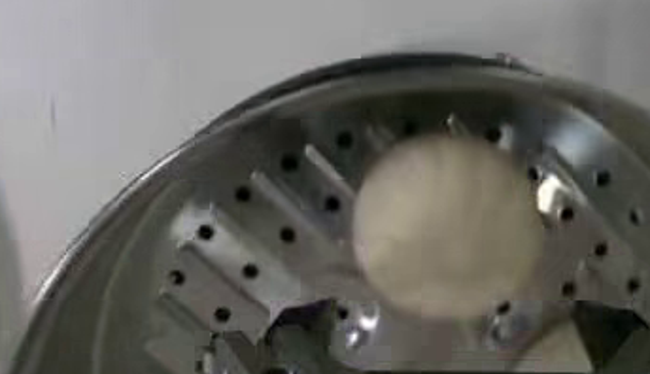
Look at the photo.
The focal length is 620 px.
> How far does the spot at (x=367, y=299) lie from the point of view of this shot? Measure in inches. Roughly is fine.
11in.
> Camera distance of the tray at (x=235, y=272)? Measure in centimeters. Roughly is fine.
27cm.
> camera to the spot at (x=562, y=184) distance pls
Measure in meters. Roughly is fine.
0.26m.
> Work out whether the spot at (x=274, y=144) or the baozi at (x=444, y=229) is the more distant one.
The spot at (x=274, y=144).
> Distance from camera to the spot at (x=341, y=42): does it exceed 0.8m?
No.
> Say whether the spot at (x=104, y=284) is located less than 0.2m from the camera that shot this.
No.
